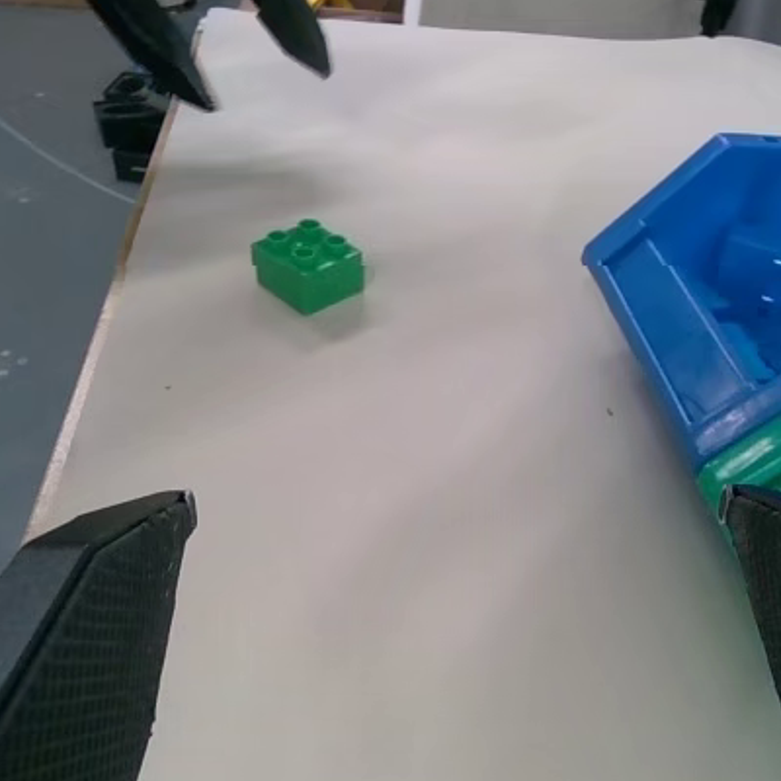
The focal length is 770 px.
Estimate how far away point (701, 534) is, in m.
0.231
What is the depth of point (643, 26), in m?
0.929
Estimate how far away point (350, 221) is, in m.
0.359
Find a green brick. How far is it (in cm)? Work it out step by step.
Location: (309, 264)
Opposite edges: (260, 284), (358, 249)
Size in pixels = √((358 − 260)² + (284 − 249)²) = 104 px
True size ≈ 4.1 cm
Distance = focal length × true size ÷ size in pixels = 770 × 4.1 ÷ 104 = 30.4 cm
